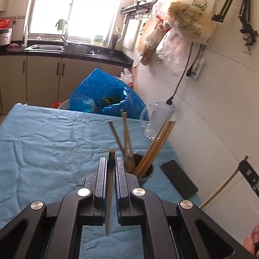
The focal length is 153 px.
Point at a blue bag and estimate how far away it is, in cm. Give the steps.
Position in the image: (103, 97)
Edge pixels: (76, 88), (139, 96)
Span in the image = √((139 − 76)² + (96 − 88)²) = 64 px
Physical span ≈ 38.0 cm
Depth = focal length × physical span / span in the image = 153 × 38.0 / 64 = 90.8 cm
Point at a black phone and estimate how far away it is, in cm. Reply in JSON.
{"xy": [178, 178], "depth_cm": 46.7}
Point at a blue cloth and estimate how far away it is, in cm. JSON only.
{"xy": [43, 155], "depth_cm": 42.5}
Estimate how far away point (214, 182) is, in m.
0.47
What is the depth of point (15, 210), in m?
0.26
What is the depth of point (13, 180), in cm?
32.3
